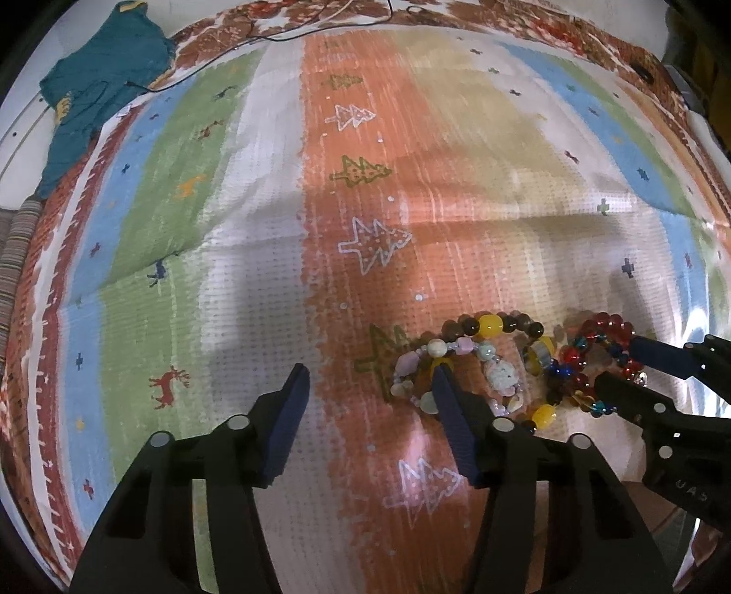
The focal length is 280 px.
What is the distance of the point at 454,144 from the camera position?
183 mm

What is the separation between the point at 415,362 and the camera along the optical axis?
0.431ft

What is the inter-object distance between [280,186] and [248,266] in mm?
63

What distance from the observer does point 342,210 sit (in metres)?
0.16

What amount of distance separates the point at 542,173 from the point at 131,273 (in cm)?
32.6

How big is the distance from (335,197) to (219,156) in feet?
0.40

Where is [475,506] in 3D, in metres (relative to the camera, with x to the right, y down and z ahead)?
(0.054, 0.106, 0.109)

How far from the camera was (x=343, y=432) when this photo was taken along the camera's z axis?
12.2 cm

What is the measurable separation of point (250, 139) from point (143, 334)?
175mm

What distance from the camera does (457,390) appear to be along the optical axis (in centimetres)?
9.3

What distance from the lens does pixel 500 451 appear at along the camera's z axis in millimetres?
66

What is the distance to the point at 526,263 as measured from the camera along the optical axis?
0.15m

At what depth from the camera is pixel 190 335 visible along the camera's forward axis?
13.9 cm

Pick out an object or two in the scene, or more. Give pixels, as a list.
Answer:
- thin black cable (273,39)
- pastel bracelet (457,349)
- teal garment (100,73)
- red bracelet (602,324)

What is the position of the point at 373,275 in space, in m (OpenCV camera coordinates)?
(0.001, -0.014, 0.150)

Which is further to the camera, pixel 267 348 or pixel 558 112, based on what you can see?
pixel 558 112

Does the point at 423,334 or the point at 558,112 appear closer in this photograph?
the point at 423,334

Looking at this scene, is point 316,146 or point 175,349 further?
point 316,146
